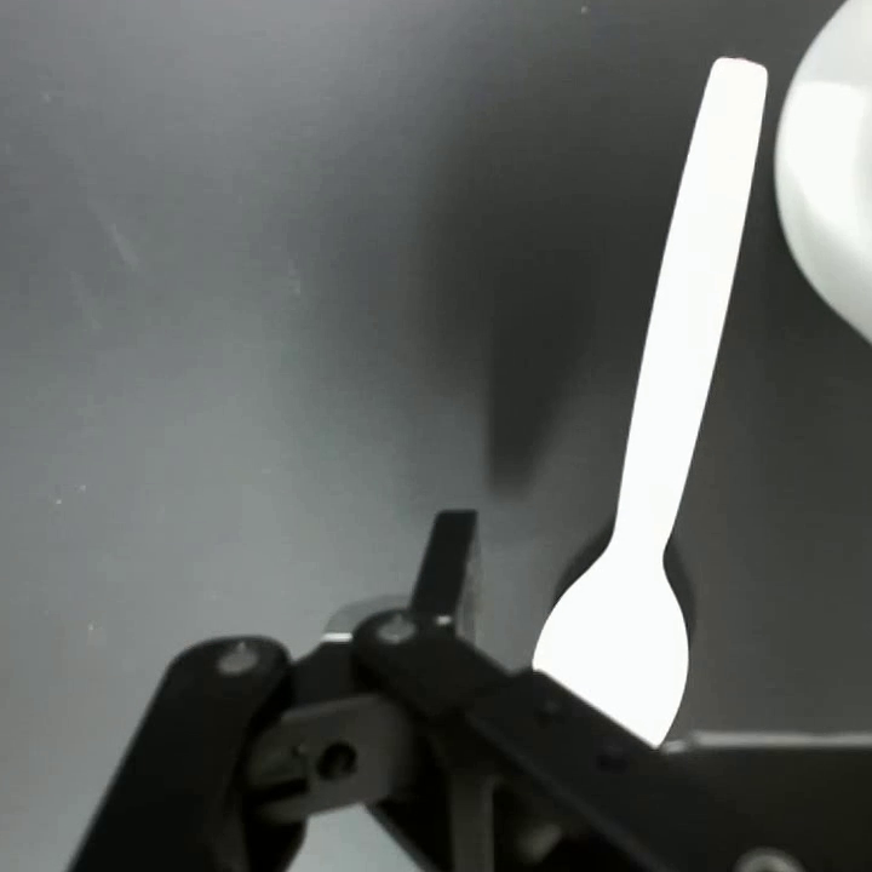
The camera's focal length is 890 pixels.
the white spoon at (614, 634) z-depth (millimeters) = 187
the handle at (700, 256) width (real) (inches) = 0.5
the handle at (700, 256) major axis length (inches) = 3.7
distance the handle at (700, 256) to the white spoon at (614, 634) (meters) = 0.080
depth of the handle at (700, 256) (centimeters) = 16.3
